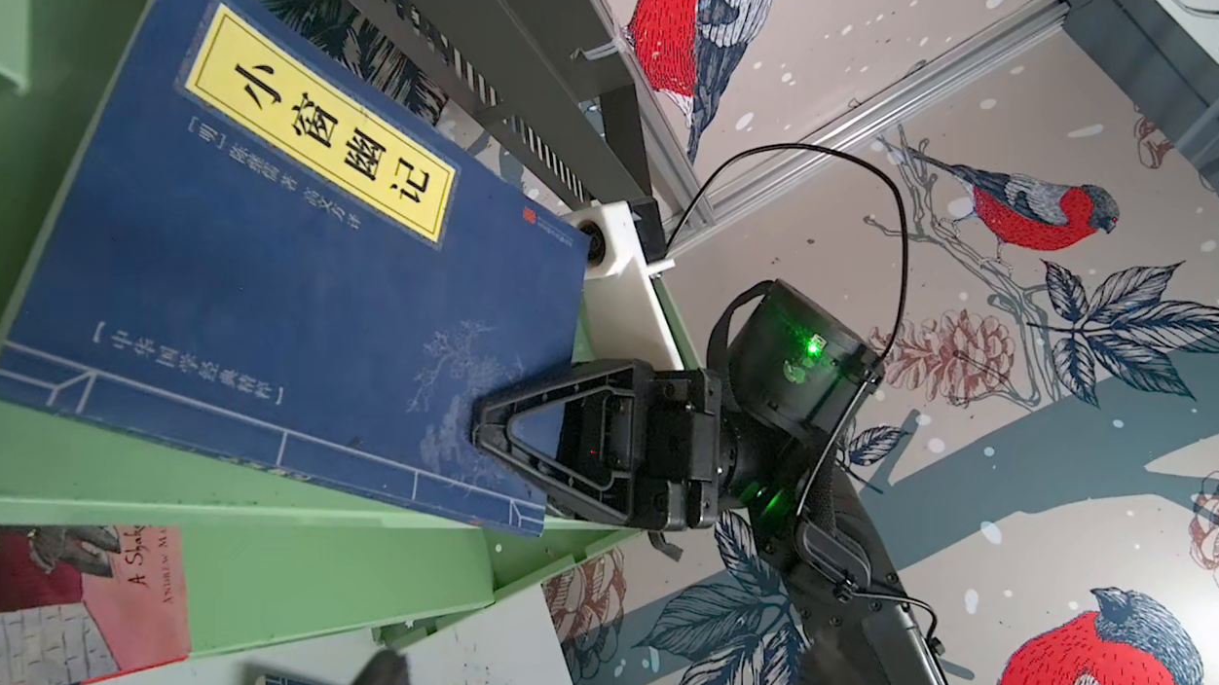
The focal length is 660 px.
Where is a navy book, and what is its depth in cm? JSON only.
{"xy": [287, 280], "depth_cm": 19.9}
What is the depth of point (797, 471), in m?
0.36
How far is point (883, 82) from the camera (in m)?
0.89
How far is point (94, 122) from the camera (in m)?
0.17
